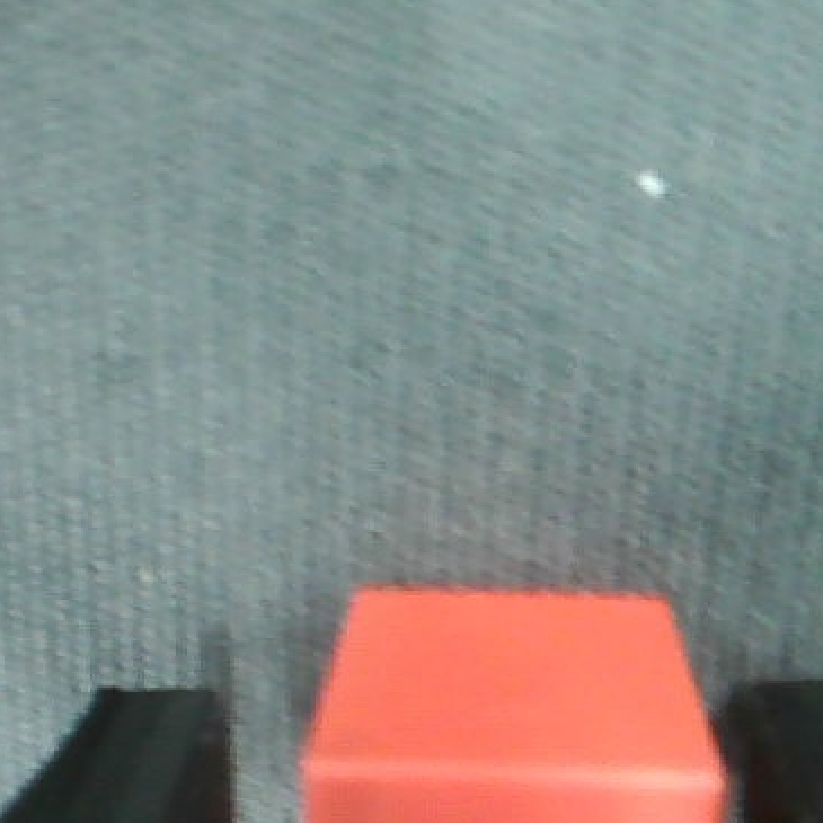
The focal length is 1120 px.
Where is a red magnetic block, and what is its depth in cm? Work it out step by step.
Position in the image: (517, 781)
Endpoints: (307, 811), (722, 811)
Apparent span = 722 - 307 = 415 px
Real span ≈ 3.4 cm
Distance = focal length · real span / apparent span = 1120 · 3.4 / 415 = 9.2 cm
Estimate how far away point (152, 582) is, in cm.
12.2
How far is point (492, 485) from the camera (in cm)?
11.9
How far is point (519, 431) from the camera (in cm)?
11.7
